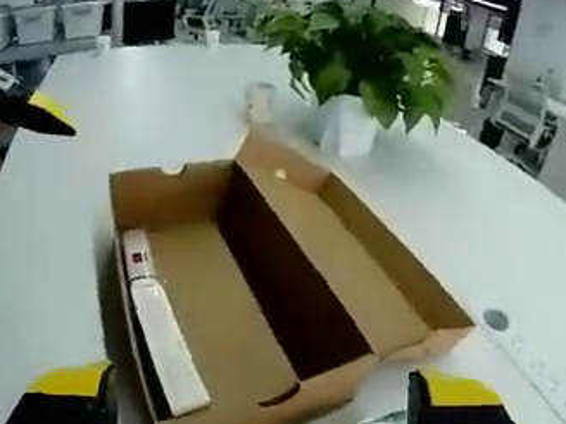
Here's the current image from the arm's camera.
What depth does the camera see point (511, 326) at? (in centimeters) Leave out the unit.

38.4

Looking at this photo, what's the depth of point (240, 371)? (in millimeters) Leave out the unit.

299

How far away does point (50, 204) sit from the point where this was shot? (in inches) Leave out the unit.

17.5

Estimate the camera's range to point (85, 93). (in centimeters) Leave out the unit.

83.4

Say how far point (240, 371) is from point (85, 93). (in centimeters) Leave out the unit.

85.6

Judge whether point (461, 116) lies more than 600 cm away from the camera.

no

